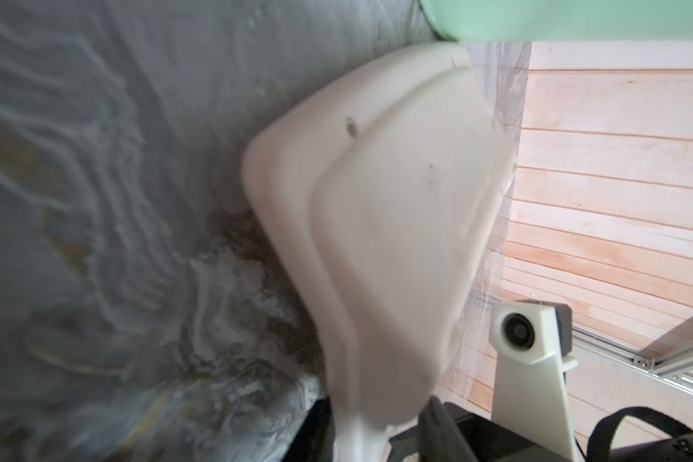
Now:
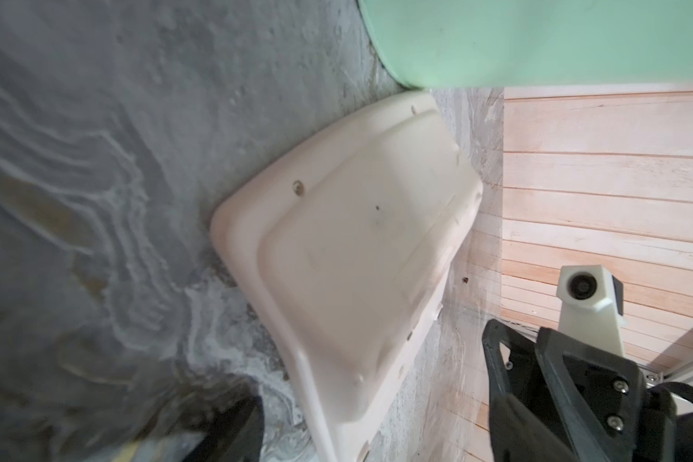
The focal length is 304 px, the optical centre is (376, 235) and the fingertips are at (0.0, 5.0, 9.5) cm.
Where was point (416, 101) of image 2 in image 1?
[454, 53]
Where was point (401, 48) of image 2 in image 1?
out of view
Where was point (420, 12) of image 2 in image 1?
out of view
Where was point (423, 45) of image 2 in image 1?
out of view
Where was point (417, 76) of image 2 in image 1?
[456, 23]
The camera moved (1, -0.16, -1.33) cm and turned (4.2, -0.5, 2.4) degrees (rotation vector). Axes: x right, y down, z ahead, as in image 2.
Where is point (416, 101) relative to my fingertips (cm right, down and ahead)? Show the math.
Same point in image 1: (454, 53)
Lens distortion: small
Corrected for the turn = (454, 53) rotated by (-4.2, 0.5, -2.4) degrees = (447, 79)
Disparity in x = 447 - 416 = 31 px
Pixels from centre = 447 - 376 = 71 px
Depth = (focal length × move right - pixels from centre × move ahead) / disparity = (304 × 1 - 71 × (-1.33)) / 31 = (304 - (-94.43)) / 31 = 398.43 / 31 = 12.9 cm
Right of the camera ≈ 1.7 cm
Down from the camera ≈ -5.3 cm
From the fingertips = (right, down, depth) - fingertips = (1.7, -5.3, 12.9) - (0.0, 5.0, 9.5) = (1.7, -10.3, 3.4) cm
If I closed now, would that point be between the fingertips? no
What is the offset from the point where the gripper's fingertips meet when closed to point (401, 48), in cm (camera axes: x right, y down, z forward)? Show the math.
Same point in image 1: out of view, so can't triangulate
Depth by eye ≈ 10.6 cm
Right of the camera ≈ 0.9 cm
Down from the camera ≈ -6.1 cm
From the fingertips = (right, down, depth) - fingertips = (0.9, -6.1, 10.6) - (0.0, 5.0, 9.5) = (0.9, -11.1, 1.1) cm
If I closed now, would that point be between the fingertips? no
